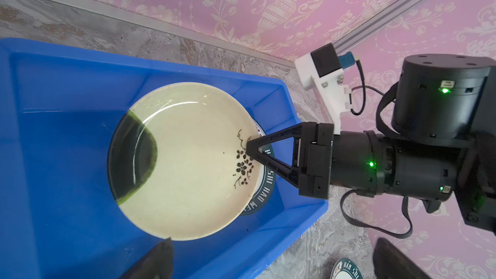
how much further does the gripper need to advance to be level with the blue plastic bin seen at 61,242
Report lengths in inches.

2.9

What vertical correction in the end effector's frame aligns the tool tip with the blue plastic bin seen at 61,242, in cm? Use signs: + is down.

9.0

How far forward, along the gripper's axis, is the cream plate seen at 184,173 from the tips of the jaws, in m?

0.129

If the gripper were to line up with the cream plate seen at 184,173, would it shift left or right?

left

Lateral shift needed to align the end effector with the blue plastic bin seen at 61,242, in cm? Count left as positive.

19.7

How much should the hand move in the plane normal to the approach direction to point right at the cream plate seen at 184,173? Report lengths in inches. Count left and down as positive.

(3.8, 2.3)

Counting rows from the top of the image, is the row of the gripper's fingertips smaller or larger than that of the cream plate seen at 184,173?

larger

